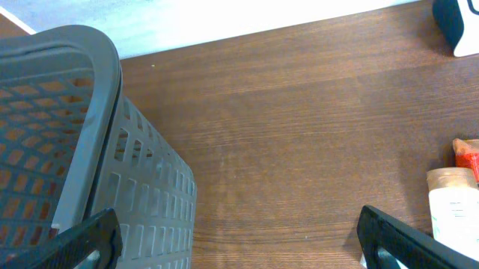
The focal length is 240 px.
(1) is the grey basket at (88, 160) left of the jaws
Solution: Yep.
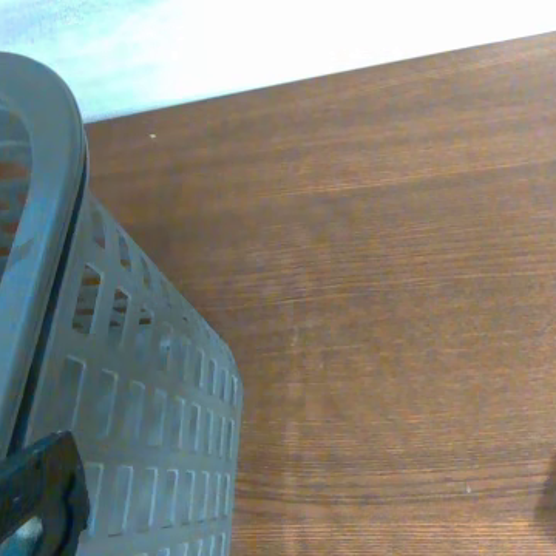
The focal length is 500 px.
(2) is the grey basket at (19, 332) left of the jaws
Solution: Yep.
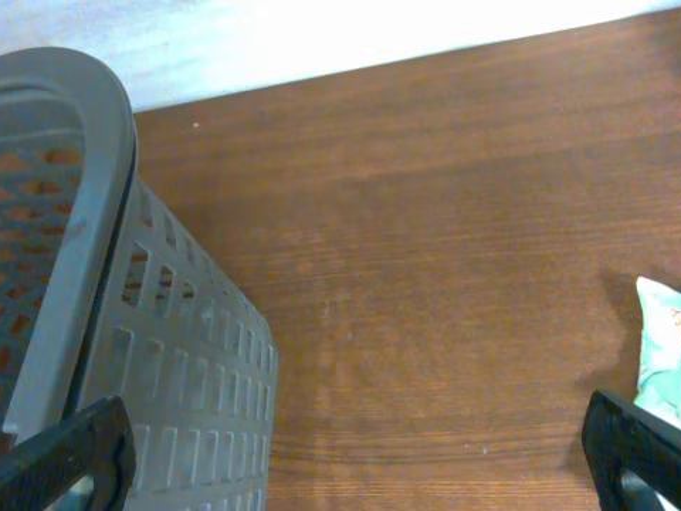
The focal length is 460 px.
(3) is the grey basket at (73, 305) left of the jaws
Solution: Yep.
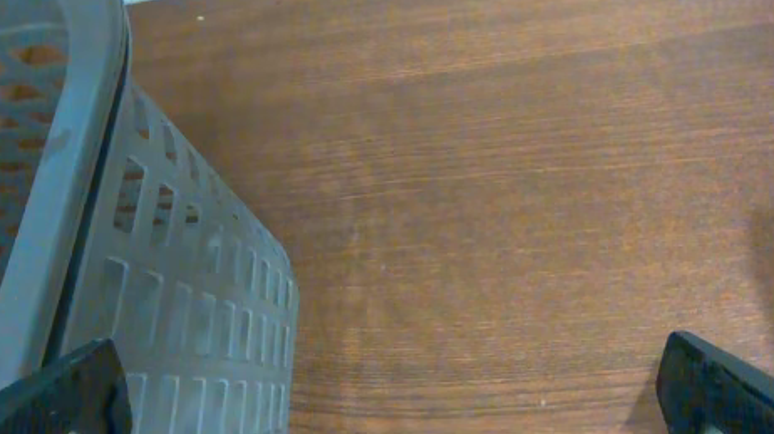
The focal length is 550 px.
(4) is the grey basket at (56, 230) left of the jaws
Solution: Yep.
